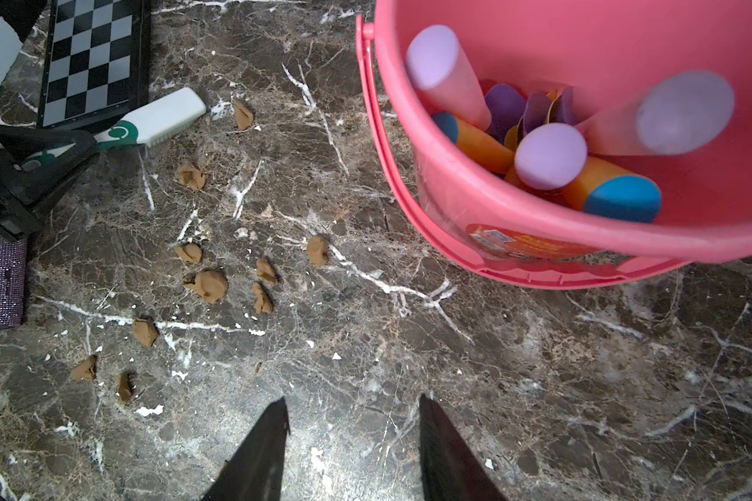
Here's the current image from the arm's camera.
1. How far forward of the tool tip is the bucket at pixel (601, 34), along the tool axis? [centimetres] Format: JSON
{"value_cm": 18.8}
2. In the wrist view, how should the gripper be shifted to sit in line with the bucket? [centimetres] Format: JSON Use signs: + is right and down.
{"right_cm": 17.8, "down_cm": -12.0}
